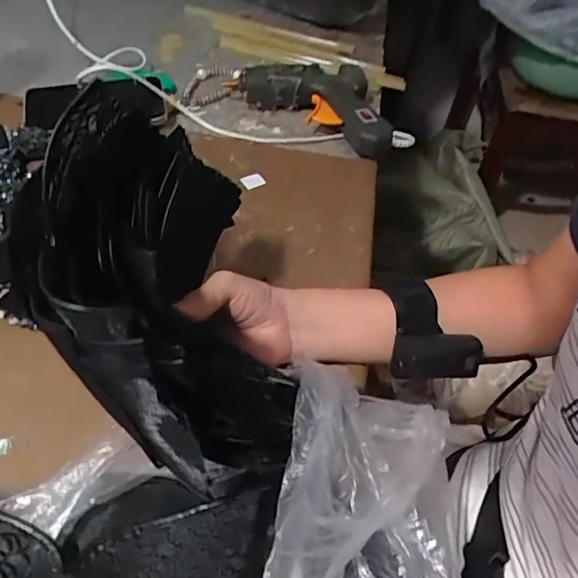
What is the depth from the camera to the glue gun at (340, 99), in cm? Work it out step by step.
Opposite edges: (246, 67), (414, 145)
Real size parallel to the image plane ≈ 22.2 cm
Apparent size = √((414 - 246)² + (145 - 67)²) = 185 px
Focal length ≈ 530 px
Distance = focal length · real size / apparent size = 530 · 22.2 / 185 = 63.6 cm
